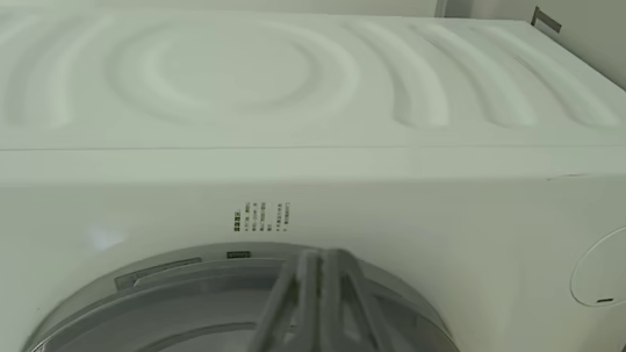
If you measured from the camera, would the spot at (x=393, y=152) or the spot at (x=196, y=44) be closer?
The spot at (x=393, y=152)
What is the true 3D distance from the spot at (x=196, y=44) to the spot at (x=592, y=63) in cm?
50.5cm
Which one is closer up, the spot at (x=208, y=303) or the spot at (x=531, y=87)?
The spot at (x=208, y=303)
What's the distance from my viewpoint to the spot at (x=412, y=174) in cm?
46.5cm
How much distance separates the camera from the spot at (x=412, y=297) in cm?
52.5cm
